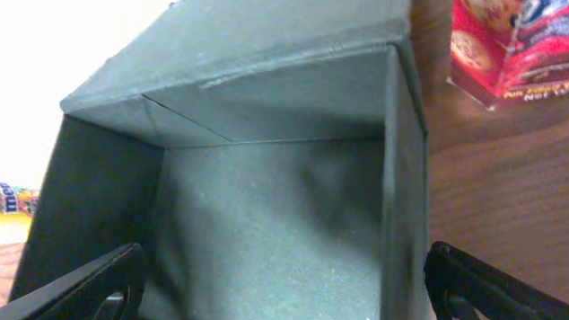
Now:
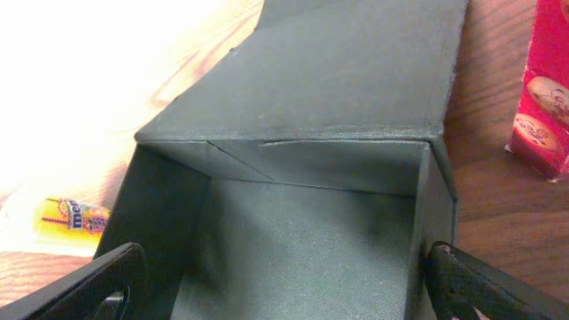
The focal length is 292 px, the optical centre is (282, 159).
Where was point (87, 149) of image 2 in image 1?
[24, 129]
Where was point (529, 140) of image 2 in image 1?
[465, 64]
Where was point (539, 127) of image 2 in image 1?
[473, 43]
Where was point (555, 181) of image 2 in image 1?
[492, 108]
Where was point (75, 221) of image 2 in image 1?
[9, 204]
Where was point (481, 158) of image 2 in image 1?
[425, 94]
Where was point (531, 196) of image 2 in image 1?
[472, 127]
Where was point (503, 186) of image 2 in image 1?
[445, 120]
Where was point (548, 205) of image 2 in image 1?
[487, 134]
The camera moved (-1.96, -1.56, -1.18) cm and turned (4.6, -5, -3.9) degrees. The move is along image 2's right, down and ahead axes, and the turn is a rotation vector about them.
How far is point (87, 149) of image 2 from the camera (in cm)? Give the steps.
Match in image 1: (24, 129)
Lens distortion: small
With the camera's turn undone = (24, 129) rotated by (-4.6, 5, 3.9) degrees = (69, 138)
Shift in x = 69 - 87 = -18 px
Pixels from centre = 69 - 282 = -213 px
Depth = (focal length * move right - pixels from centre * move ahead) / shift = (292 * (-1.96) - (-213) * (-1.18)) / (-18) = (-572.32 - 251.34) / (-18) = -823.66 / (-18) = 45.8 cm
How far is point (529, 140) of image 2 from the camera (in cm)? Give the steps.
Match in image 1: (465, 64)
Lens distortion: small
With the camera's turn undone = (465, 64) rotated by (-4.6, 5, 3.9) degrees = (504, 98)
Shift in y = 98 - 140 = -42 px
Pixels from centre = 98 - 159 = -61 px
Depth = (focal length * move down - pixels from centre * move ahead) / shift = (292 * (-1.56) - (-61) * (-1.18)) / (-42) = (-455.52 - 71.98) / (-42) = -527.5 / (-42) = 12.6 cm
